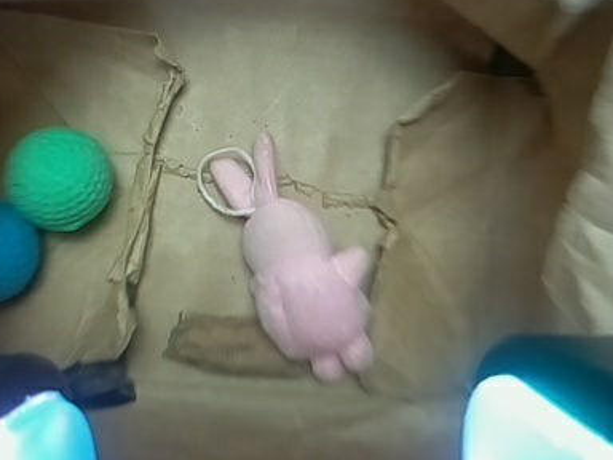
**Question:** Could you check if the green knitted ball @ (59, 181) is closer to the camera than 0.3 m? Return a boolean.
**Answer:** True

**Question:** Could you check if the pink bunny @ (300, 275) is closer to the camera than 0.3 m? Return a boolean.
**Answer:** True

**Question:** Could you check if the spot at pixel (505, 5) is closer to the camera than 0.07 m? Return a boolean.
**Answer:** False

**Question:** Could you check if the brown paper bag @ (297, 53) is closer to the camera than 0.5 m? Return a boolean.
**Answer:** True

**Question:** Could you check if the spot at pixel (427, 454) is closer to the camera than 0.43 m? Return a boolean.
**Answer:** True

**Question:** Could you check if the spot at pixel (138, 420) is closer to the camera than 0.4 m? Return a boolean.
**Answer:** True

